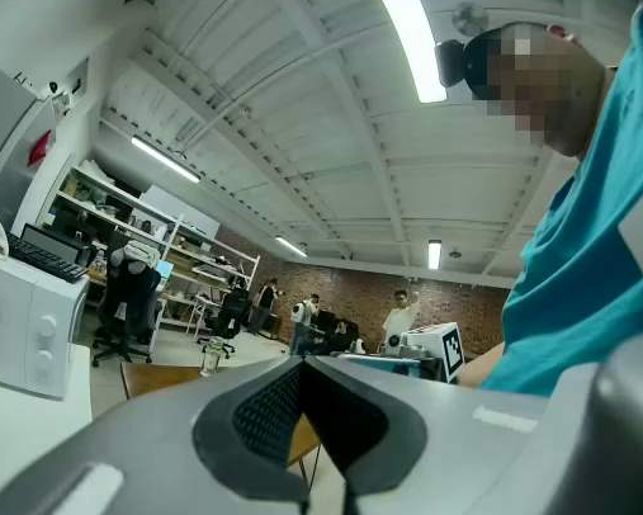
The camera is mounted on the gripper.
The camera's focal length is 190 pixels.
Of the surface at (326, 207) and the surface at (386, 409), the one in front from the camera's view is the surface at (386, 409).
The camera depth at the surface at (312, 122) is 1.99 m.
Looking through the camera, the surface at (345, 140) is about 2.13 m away.
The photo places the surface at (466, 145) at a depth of 1.71 m.
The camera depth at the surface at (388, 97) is 1.55 m.
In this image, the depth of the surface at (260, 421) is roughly 0.06 m.
